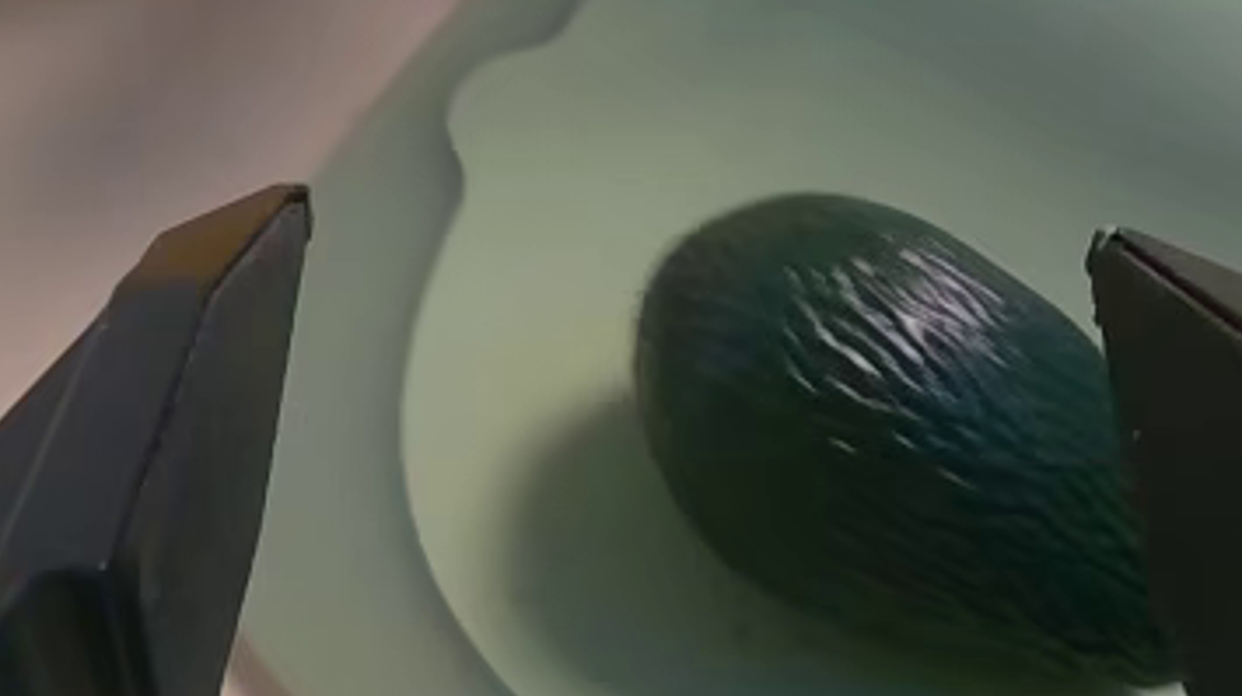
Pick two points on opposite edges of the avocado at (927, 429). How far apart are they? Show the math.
True size ≈ 5.3 cm
Endpoints: (861, 629), (985, 258)
Size in the image = √((985 − 861)² + (629 − 258)²) = 391 px
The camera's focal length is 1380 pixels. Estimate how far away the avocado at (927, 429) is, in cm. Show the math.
Distance from the camera = focal length × true size / size in the image = 1380 × 5.3 / 391 = 18.7 cm
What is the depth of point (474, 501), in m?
0.221
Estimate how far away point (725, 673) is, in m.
0.205
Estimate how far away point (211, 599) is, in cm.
9.7
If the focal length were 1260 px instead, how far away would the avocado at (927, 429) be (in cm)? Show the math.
Distance from the camera = focal length × true size / size in the image = 1260 × 5.3 / 391 = 17.1 cm
